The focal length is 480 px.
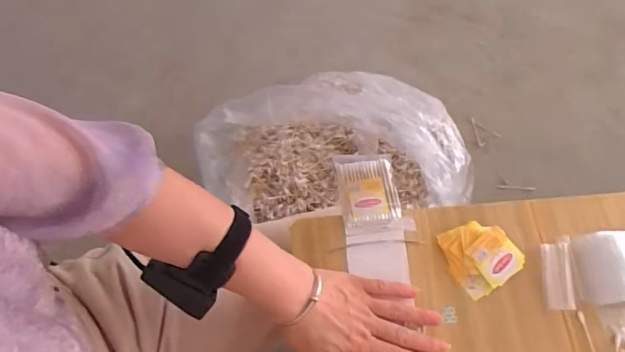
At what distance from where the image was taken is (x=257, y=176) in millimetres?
923

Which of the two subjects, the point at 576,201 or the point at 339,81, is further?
the point at 339,81

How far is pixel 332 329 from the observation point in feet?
1.419

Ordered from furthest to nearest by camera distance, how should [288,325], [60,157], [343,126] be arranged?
[343,126]
[288,325]
[60,157]

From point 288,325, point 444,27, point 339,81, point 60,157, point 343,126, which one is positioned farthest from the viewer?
point 444,27

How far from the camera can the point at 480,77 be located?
1.112 meters

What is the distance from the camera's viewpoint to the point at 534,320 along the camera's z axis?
1.518ft

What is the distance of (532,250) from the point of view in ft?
1.600

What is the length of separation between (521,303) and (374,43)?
35.29 inches

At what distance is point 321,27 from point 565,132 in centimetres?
66.2

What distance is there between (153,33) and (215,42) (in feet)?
0.712

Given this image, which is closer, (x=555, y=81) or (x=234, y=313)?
(x=234, y=313)

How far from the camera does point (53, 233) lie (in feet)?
1.097

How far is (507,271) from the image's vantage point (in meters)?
0.475

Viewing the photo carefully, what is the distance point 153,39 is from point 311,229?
1226 millimetres

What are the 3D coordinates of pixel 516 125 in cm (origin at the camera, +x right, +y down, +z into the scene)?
(47.3, -11.6, 111.2)

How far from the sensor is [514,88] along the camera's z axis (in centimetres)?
110.8

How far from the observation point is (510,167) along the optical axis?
1.006 metres

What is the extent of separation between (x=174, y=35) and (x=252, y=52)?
0.266 m

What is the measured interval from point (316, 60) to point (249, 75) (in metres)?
0.238

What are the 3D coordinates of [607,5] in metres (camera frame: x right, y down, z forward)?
(0.763, -0.440, 1.242)

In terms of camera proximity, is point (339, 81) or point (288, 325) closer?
point (288, 325)

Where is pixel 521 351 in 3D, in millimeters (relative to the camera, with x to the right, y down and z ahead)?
(200, 168, 460)
